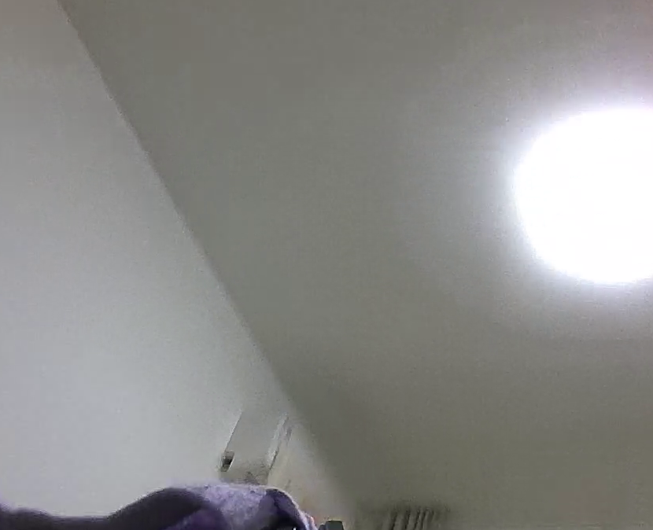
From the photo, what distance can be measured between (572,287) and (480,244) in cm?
35.9

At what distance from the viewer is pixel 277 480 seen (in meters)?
2.077

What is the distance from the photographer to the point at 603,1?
129.4 cm

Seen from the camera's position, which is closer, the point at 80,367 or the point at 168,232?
the point at 80,367

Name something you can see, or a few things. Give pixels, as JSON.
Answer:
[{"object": "purple garment", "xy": [163, 517]}]

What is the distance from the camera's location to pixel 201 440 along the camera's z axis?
2.005 meters

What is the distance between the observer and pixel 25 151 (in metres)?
1.432

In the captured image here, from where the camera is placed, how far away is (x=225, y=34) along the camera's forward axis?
1602mm

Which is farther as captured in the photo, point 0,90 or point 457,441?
point 457,441

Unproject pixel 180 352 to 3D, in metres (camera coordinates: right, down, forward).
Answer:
(-0.500, 0.292, 1.966)

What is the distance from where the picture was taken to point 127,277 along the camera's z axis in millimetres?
1771

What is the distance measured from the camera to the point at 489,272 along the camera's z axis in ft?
6.366

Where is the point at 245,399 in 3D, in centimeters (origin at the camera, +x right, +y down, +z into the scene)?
(-32.6, 53.8, 232.4)

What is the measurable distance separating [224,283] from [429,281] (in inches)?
31.02

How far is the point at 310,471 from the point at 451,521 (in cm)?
115.5

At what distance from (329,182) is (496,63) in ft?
2.150

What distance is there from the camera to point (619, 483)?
8.068 feet

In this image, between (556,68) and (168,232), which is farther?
(168,232)
